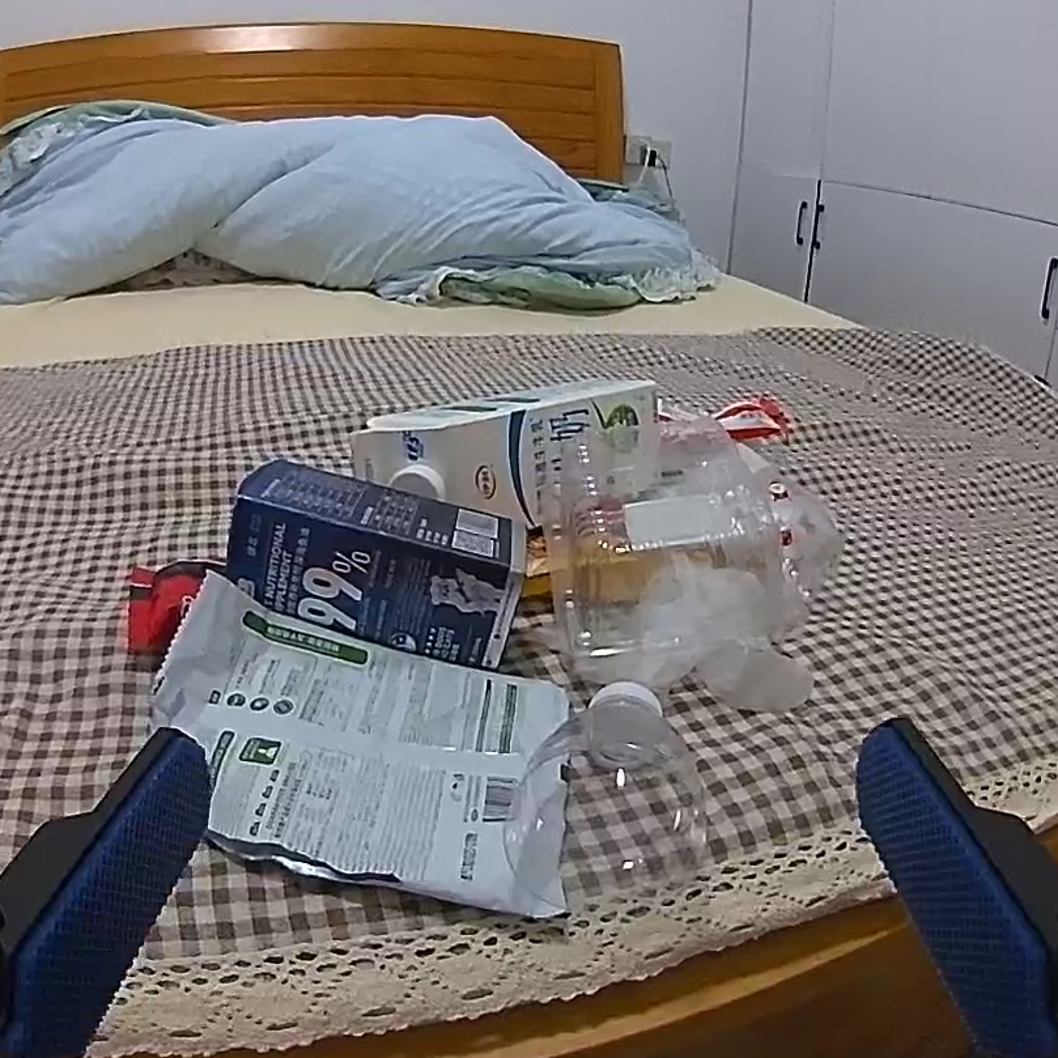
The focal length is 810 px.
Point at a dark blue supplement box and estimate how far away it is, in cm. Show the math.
Position in the image: (378, 564)
Edges: (232, 523), (518, 601)
Span in the image = √((518 − 232)² + (601 − 523)²) = 296 px
Real span ≈ 13.1 cm
Depth = focal length × real span / span in the image = 810 × 13.1 / 296 = 35.8 cm
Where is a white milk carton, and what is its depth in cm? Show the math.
Position in the image: (487, 451)
Edges: (499, 397), (521, 523)
Span in the image = √((521 − 499)² + (523 − 397)²) = 128 px
Real span ≈ 7.2 cm
Depth = focal length × real span / span in the image = 810 × 7.2 / 128 = 45.6 cm
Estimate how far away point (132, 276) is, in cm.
139.1
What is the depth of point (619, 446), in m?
0.52
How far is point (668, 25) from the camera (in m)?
2.06
